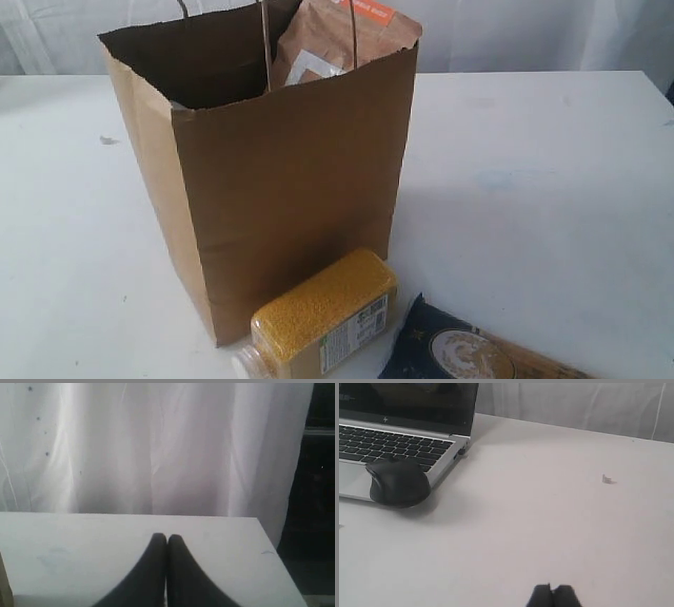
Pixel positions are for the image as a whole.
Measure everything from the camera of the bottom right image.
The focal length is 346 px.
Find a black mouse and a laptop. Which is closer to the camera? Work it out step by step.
Black mouse: pixel (398, 482), depth ≈ 40.0 cm
Laptop: pixel (394, 434), depth ≈ 55.3 cm
Depths: 40.0 < 55.3
Answer: black mouse
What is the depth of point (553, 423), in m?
0.761
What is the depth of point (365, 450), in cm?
50.5
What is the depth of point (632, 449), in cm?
65.5
